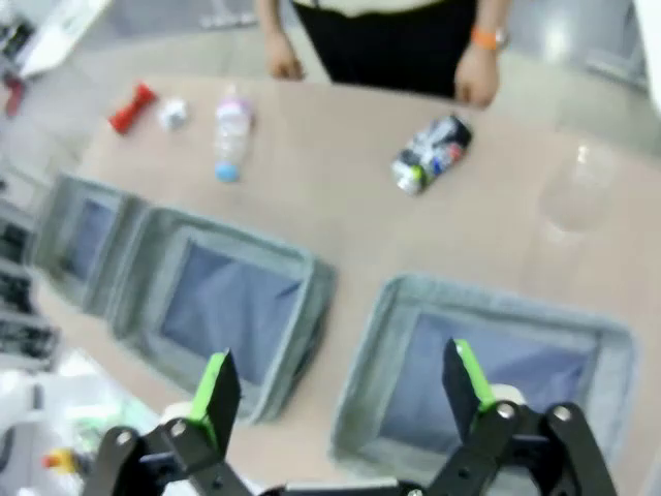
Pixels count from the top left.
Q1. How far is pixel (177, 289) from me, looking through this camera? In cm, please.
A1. It's about 55.4 cm away.

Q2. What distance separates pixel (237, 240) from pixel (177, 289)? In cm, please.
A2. About 13.0 cm.

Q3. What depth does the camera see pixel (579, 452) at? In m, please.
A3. About 0.073 m from the camera.

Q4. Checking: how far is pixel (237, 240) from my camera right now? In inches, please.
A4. That's 20.9 in.

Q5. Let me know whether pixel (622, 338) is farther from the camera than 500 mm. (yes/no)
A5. No

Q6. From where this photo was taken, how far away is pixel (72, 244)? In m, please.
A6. Looks like 0.686 m.

